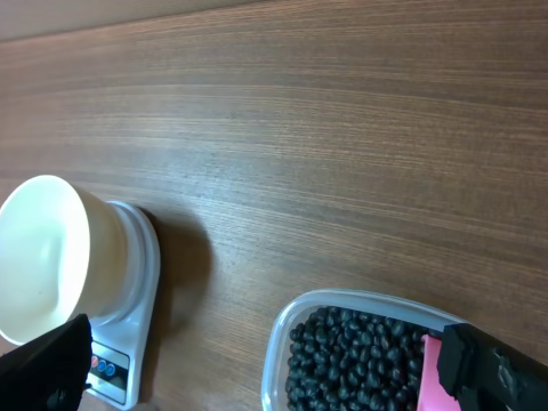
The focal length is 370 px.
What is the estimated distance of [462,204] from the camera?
0.975 feet

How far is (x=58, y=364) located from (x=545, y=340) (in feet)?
1.006

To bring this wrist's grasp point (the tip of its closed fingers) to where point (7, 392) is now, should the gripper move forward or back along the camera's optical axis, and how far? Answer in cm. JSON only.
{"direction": "back", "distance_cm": 3.0}

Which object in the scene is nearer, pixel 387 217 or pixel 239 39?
pixel 387 217

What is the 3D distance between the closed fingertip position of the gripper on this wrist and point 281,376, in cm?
19.9

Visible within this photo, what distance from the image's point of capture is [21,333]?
357 mm

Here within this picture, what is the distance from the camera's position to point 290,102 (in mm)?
380

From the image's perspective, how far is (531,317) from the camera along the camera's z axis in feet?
0.875

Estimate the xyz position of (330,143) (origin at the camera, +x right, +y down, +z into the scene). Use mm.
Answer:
(54, -60, 355)

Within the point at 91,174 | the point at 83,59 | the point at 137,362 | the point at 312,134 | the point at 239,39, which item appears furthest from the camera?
the point at 83,59

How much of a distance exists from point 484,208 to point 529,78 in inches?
4.29

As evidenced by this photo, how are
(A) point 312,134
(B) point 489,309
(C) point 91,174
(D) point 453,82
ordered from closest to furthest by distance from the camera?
(B) point 489,309
(D) point 453,82
(A) point 312,134
(C) point 91,174

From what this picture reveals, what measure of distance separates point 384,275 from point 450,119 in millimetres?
143

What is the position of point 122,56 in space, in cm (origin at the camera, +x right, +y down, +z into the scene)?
(-20.8, -20.6, 50.6)

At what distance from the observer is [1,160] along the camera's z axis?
1.965 feet

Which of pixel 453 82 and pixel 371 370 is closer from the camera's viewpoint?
pixel 371 370

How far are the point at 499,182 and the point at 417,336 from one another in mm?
138

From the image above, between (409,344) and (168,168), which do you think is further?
(168,168)

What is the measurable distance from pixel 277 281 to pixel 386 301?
5.16 inches

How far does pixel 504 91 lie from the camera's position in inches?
11.67

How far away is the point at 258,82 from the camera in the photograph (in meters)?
0.401

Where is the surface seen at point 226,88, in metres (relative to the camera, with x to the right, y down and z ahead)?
(-0.054, -0.133, 0.419)

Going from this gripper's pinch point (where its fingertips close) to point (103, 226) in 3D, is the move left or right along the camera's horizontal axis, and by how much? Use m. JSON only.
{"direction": "left", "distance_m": 0.161}

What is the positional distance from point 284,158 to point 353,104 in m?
0.083

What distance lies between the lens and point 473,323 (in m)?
0.282

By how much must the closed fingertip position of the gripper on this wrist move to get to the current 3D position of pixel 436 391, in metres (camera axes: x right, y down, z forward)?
(0.095, 0.072, 0.118)

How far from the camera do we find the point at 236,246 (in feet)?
1.253
